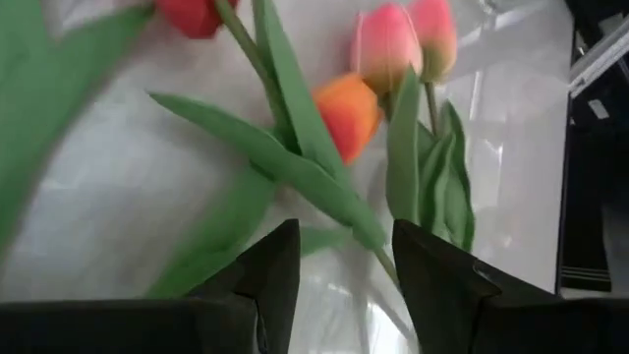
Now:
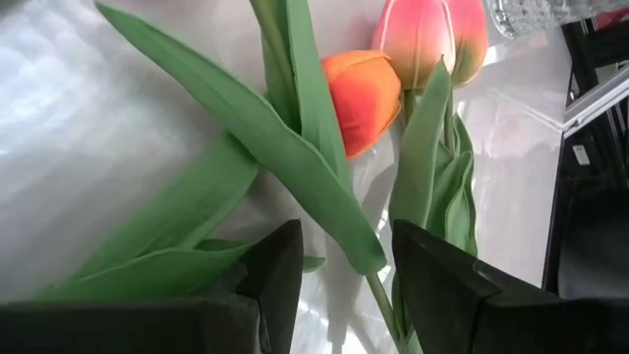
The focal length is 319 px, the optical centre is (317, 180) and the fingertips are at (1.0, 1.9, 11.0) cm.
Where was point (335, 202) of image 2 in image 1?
[339, 199]
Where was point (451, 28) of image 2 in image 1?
[415, 36]
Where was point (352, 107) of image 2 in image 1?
[340, 125]
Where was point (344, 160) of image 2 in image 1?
[341, 166]
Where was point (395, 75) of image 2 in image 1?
[371, 90]
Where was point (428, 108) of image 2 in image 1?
[404, 111]
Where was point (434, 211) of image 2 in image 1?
[424, 190]
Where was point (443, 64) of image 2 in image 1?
[412, 69]
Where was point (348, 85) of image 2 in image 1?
[334, 108]
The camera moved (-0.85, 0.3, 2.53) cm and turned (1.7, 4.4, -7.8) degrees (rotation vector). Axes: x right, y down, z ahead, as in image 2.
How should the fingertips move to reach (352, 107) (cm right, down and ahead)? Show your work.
Same point in image 1: (340, 125)
Lens distortion: small
Without the rotation = (340, 125) rotated by (-1.7, -4.4, 7.8) degrees = (322, 137)
Parallax in x = 322 − 352 = -30 px
Pixels from centre = 322 − 317 = 5 px
Depth = (focal length × move right − pixels from centre × move ahead) / parallax = (319 × (-0.85) − 5 × 2.53) / (-30) = (-271.15 − 12.65) / (-30) = -283.8 / (-30) = 9.5 cm
Right of the camera = (x − centre x) × depth / focal length = (352 − 317) × 9.5 / 319 = 1.0 cm
Down from the camera = (y − centre y) × depth / focal length = (107 − 180) × 9.5 / 319 = -2.2 cm
Offset = (right, down, depth) − fingertips = (1.0, -2.2, 9.5) − (1.0, 1.9, 11.0) = (0.0, -4.1, -1.5) cm
Between the fingers? no
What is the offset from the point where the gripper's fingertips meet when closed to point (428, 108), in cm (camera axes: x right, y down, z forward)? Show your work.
Same point in image 1: (404, 111)
Lens distortion: small
Without the rotation = (404, 111) rotated by (-1.7, -4.4, 7.8) degrees = (386, 132)
Parallax in x = 386 − 428 = -42 px
Pixels from centre = 386 − 317 = 69 px
Depth = (focal length × move right − pixels from centre × move ahead) / parallax = (319 × (-0.85) − 69 × 2.53) / (-42) = (-271.15 − 174.57) / (-42) = -445.72 / (-42) = 10.6 cm
Right of the camera = (x − centre x) × depth / focal length = (428 − 317) × 10.6 / 319 = 3.7 cm
Down from the camera = (y − centre y) × depth / focal length = (108 − 180) × 10.6 / 319 = -2.4 cm
Offset = (right, down, depth) − fingertips = (3.7, -2.4, 10.6) − (1.0, 1.9, 11.0) = (2.7, -4.3, -0.4) cm
Between the fingers? no
